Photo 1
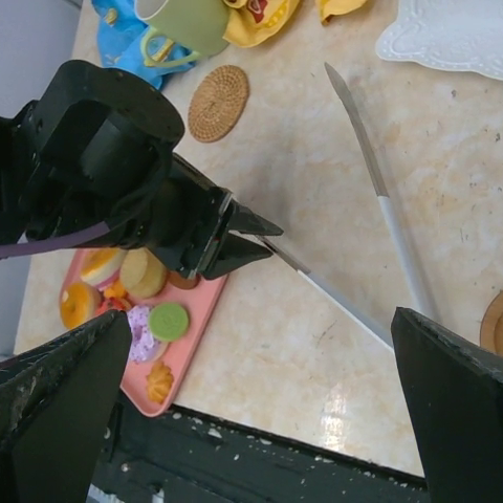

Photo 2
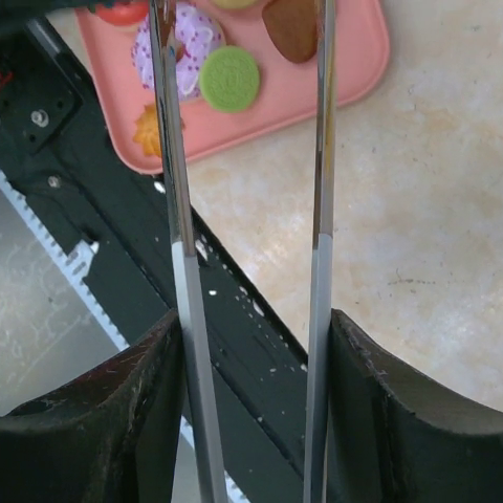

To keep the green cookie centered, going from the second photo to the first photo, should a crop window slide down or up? down
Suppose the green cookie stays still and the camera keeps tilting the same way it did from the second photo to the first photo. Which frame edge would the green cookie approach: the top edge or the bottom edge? the bottom edge
